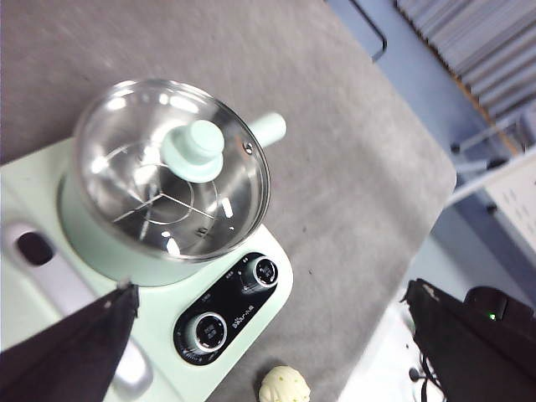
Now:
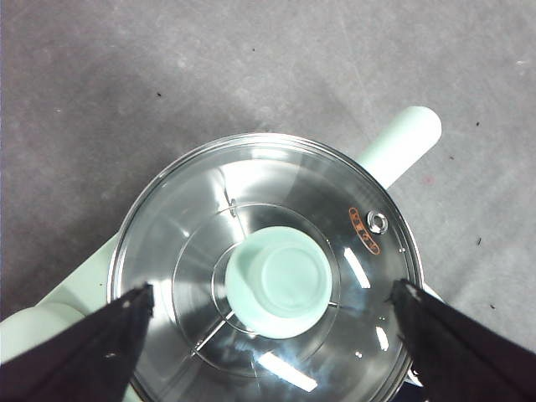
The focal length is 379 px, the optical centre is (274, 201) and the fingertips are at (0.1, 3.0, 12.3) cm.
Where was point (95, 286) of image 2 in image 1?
[23, 178]
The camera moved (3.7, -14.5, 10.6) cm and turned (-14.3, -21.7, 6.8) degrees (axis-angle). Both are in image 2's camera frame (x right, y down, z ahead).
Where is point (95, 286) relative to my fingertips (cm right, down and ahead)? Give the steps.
In image 1: (23, 178)
Lens distortion: small
Corrected for the turn = (23, 178) rotated by (14.3, 21.7, -6.8) degrees = (184, 109)
Parallax in y = 109 - 286 = -177 px
Pixels from centre = 109 - 201 = -92 px
Depth = (focal length × move down - pixels from centre × move ahead) / parallax = (379 × (-14.5) - (-92) × 10.6) / (-177) = (-5495.5 - (-975.2)) / (-177) = -4520.3 / (-177) = 25.5 cm
Right of the camera = (x - centre x) × depth / focal length = (95 - 274) × 25.5 / 379 = -12.0 cm
Down from the camera = (y - centre y) × depth / focal length = (286 - 201) × 25.5 / 379 = 5.7 cm
Offset = (right, down, depth) - fingertips = (-12.0, 5.7, 25.5) - (0.1, 3.0, 12.3) = (-12.1, 2.7, 13.2) cm
Between the fingers? no
